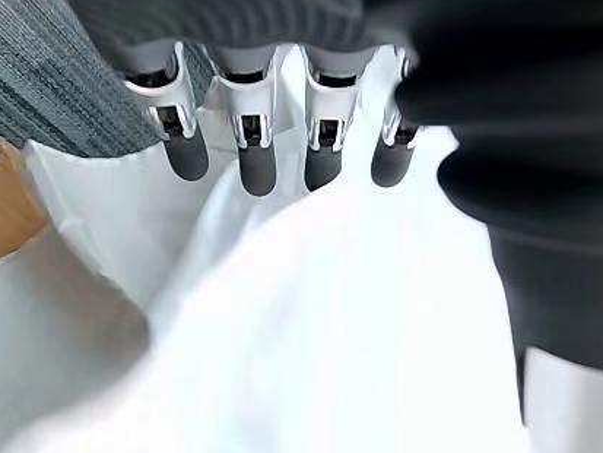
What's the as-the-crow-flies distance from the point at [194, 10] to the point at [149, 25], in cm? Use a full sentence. The segment joining the point at [194, 10] and the point at [149, 25] has a length of 1 centimeter.
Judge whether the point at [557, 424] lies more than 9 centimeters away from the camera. No
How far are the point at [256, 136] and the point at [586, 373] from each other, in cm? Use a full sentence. The 3D distance between the point at [256, 136] and the point at [586, 373] comes to 13 centimeters.
